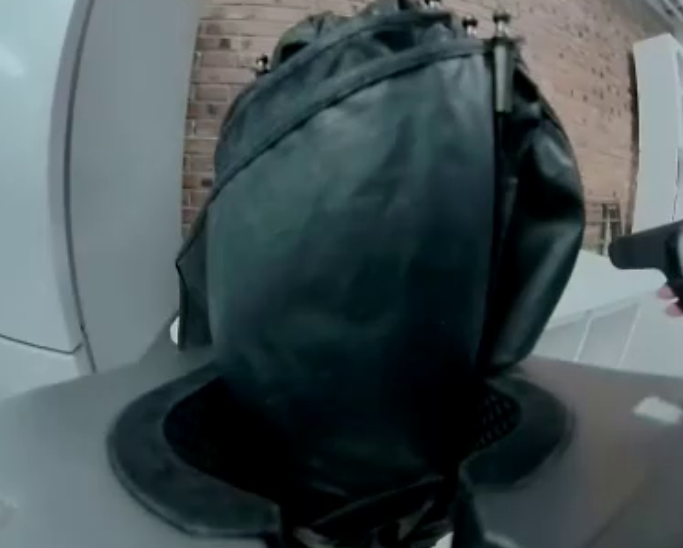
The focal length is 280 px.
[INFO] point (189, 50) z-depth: 22 in
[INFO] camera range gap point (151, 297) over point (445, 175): 22 in
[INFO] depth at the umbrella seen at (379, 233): 3 in
